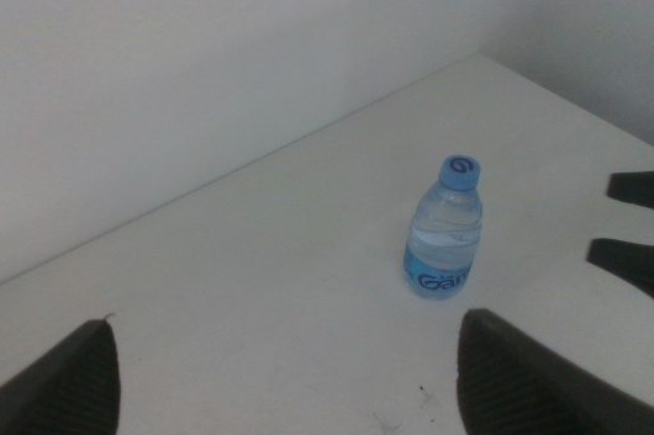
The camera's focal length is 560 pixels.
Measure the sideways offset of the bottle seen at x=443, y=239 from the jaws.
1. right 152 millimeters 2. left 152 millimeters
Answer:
1
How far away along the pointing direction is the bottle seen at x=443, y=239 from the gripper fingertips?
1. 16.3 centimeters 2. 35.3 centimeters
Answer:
2
